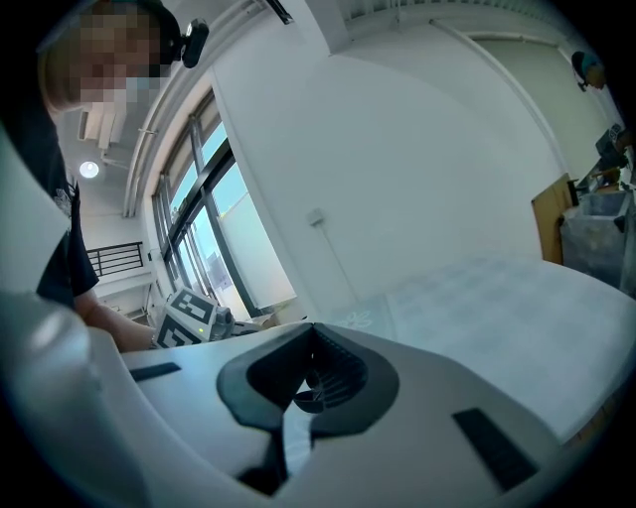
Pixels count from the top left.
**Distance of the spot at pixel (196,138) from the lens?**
The spot at pixel (196,138) has a depth from the camera of 168.6 cm.

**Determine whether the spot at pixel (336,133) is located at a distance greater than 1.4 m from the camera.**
No

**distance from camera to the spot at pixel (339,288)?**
Measured from the camera, the spot at pixel (339,288) is 89.6 cm away.

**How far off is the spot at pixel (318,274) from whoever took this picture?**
From the lens, the spot at pixel (318,274) is about 93.2 cm away.

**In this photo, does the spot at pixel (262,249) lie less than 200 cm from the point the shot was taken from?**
Yes

